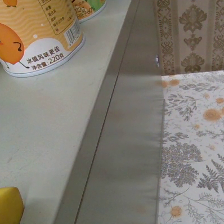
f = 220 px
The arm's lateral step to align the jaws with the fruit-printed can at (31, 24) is 0.064 m to the left.
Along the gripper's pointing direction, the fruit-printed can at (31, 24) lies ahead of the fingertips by 0.084 m.
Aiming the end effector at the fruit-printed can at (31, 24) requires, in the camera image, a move up.
